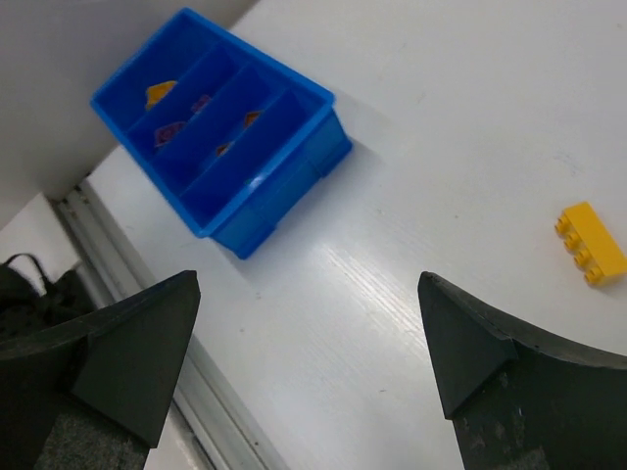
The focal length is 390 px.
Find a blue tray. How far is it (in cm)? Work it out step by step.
Location: (242, 136)
Edges: (159, 187), (281, 64)
Size in pixels = √((281 - 159)² + (187 - 64)²) = 173 px
Real size ≈ 19.3 cm
Distance = focal length · real size / size in pixels = 390 · 19.3 / 173 = 43.5 cm
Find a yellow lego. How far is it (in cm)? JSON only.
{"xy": [600, 257], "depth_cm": 29.5}
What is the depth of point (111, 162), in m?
0.612
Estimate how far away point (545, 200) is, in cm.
35.6
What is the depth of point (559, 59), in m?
0.408
